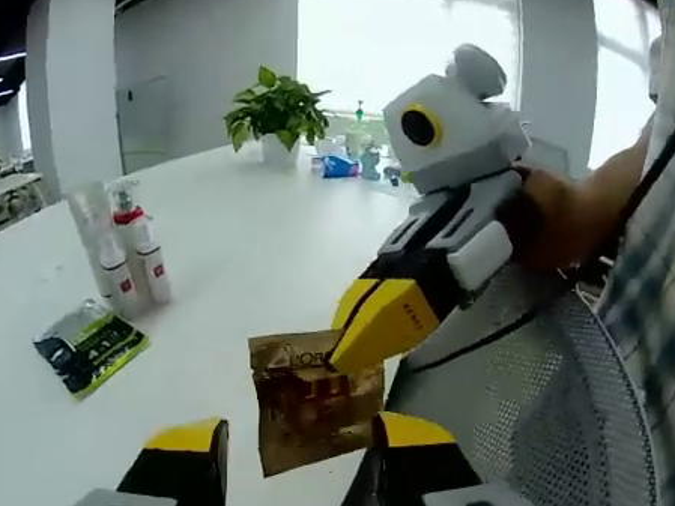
Operator: Which is closest to the camera between point (314, 122) and point (233, 23)?
Robot: point (314, 122)
Operator: Pick the nearer of point (313, 289) and point (81, 460).
Robot: point (81, 460)
Operator: Depth of point (244, 155) from the viewer, in cm?
Robot: 130.8 cm
Operator: Tell me by how much point (268, 254) is farther from the camera than point (116, 410). Use cm.
Robot: 29.3 cm
Operator: Tell me how far it is between point (268, 254) and point (313, 289). Use cm.
Robot: 12.1 cm
